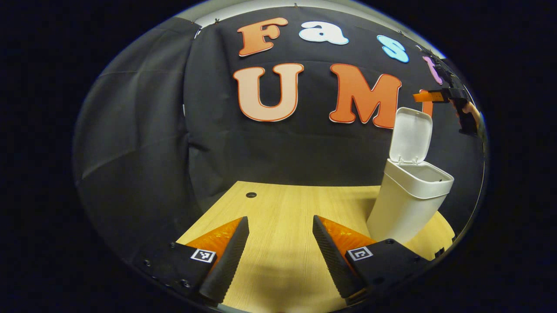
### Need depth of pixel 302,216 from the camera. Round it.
0.52 m

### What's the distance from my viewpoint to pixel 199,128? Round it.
0.53 m

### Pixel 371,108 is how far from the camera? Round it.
0.48 m

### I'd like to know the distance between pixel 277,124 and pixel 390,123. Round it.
0.55 m

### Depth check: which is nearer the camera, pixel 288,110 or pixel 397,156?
Pixel 397,156

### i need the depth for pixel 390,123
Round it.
0.49 m

